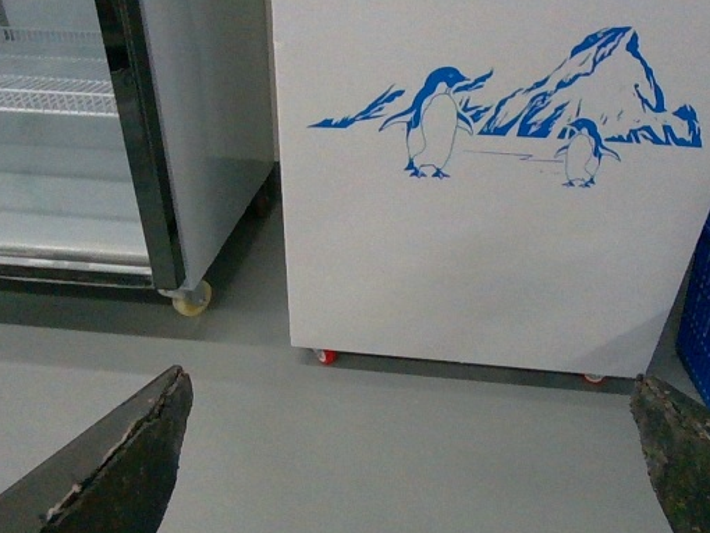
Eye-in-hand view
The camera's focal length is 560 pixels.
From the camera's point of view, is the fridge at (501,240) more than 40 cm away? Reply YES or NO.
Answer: YES
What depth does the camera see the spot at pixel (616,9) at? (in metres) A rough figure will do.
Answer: 0.54
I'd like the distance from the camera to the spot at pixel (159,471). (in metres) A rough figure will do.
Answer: 0.09
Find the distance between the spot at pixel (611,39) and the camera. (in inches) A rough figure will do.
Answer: 22
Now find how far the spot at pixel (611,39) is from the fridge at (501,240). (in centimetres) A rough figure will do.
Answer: 24
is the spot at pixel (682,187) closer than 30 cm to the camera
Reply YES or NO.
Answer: NO
